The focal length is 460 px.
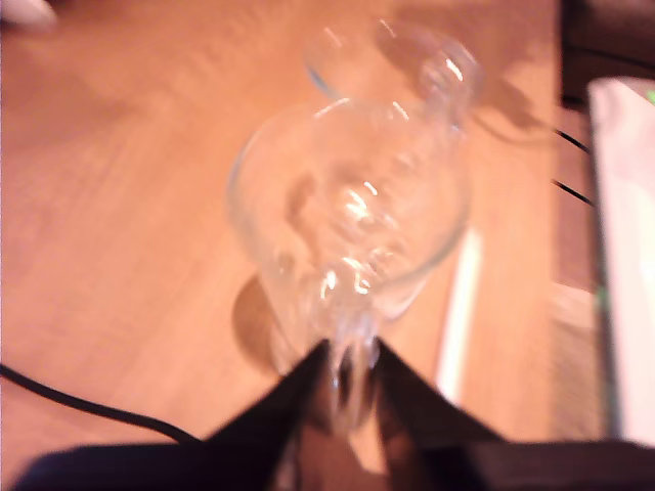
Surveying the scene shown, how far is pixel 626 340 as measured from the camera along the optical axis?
0.23 meters

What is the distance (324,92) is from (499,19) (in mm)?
237

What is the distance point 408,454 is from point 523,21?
491 millimetres

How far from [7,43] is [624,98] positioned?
0.52 meters

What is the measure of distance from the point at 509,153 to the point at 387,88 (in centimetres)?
11.1

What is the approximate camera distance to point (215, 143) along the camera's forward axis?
1.033ft

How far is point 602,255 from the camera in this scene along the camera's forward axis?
0.27 m

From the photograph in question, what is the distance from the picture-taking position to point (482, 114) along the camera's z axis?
1.151ft

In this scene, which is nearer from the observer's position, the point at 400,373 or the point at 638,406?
the point at 400,373

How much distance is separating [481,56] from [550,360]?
29.6 cm

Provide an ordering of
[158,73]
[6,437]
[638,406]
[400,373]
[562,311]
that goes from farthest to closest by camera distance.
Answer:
1. [158,73]
2. [562,311]
3. [638,406]
4. [6,437]
5. [400,373]

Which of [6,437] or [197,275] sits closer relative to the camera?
[6,437]

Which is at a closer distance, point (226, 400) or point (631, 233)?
point (226, 400)

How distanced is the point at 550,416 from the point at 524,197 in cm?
14.2

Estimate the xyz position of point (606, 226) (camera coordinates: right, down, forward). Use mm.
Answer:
(162, -17, 283)

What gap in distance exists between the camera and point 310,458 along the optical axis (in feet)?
0.32

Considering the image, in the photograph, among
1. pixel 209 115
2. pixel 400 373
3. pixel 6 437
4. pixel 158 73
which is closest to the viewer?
pixel 400 373

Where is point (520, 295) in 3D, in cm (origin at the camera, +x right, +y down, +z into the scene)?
(9.4, 2.1, 24.2)

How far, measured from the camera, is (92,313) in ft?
0.73

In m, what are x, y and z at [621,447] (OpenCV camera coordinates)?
(0.034, 0.023, 0.056)

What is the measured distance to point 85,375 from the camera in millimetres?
202

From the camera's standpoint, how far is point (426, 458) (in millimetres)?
74

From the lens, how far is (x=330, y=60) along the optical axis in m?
0.40
